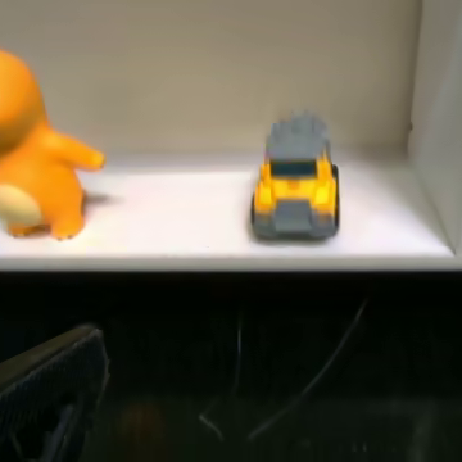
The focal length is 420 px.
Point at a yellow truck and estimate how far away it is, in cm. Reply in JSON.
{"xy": [295, 200], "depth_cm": 27.5}
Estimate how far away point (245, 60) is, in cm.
40.5
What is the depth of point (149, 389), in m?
0.311
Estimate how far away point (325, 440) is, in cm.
27.0
